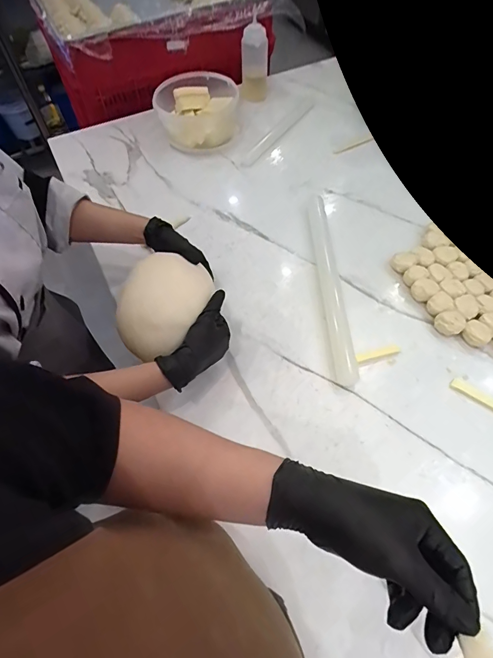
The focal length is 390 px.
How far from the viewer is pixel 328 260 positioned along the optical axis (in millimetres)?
729

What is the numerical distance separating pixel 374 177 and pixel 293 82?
0.453 m

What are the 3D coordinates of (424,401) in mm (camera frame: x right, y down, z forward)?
(283, 116, 614)

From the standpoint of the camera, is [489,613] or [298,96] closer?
[489,613]

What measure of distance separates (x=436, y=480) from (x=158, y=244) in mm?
568

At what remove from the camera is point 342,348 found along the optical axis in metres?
0.640

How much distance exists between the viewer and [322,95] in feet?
3.495

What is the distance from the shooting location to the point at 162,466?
0.322m

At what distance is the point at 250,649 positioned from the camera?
0.252 meters

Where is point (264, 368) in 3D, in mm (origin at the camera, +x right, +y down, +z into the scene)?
(29, 65, 636)

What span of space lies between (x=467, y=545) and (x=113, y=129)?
1.124 meters

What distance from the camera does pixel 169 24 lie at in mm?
915

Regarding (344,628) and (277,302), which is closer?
(344,628)

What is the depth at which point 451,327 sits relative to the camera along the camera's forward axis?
648mm

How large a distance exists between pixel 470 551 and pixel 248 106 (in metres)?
1.071

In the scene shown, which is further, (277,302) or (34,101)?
(34,101)

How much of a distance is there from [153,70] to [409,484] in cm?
107.9

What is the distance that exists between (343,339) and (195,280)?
0.265 meters

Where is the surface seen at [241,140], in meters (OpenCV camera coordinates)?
(-0.012, -0.460, 0.939)

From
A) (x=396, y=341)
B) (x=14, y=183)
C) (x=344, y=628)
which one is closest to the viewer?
(x=344, y=628)

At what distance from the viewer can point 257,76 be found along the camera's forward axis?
1.011m

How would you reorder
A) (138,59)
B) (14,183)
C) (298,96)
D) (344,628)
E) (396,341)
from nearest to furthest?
(344,628) < (14,183) < (396,341) < (138,59) < (298,96)

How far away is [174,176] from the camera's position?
3.014ft
